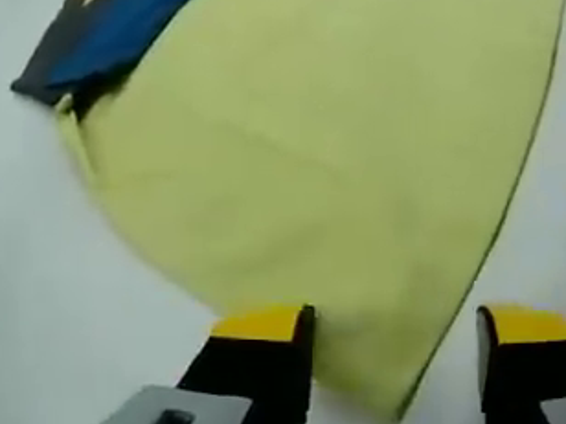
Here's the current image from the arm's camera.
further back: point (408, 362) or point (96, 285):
point (96, 285)
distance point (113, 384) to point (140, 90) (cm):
16.1
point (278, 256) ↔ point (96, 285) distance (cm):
10.0
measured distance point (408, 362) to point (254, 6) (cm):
20.7
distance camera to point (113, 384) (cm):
15.8
